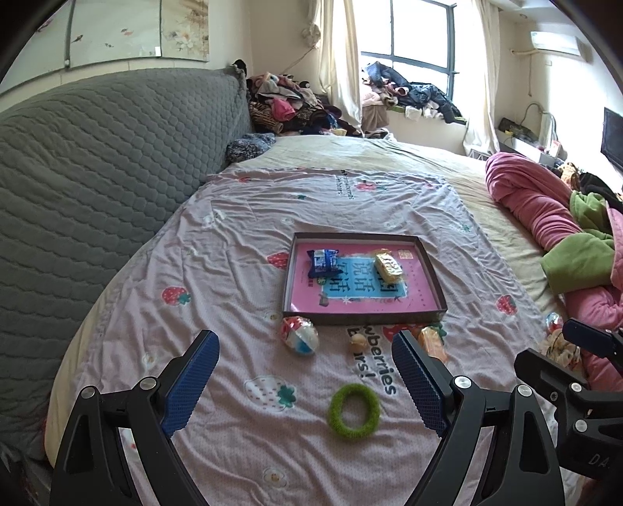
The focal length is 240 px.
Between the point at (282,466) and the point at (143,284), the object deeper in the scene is the point at (143,284).
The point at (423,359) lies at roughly 8.6 cm from the camera.
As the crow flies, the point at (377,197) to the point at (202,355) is 74.5 cm.
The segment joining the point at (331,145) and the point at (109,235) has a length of 124.5 cm.
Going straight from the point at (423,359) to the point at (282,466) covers 27.2 cm.
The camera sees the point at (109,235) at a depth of 48.9 cm.
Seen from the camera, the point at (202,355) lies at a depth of 9.5 cm.
